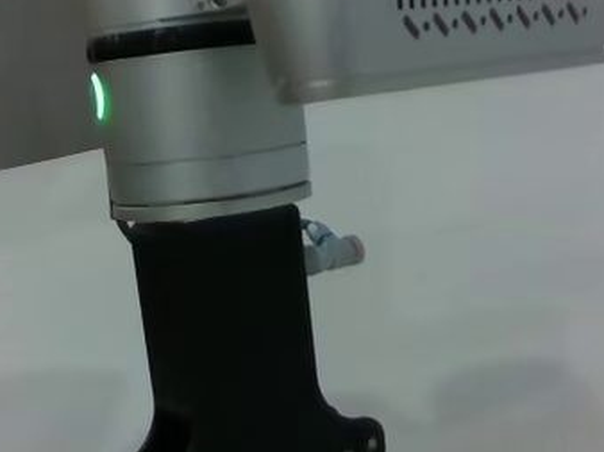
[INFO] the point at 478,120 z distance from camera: 76.5 centimeters
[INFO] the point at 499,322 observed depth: 55.1 centimeters
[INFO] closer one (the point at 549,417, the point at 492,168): The point at 549,417
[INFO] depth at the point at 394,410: 49.8 centimeters
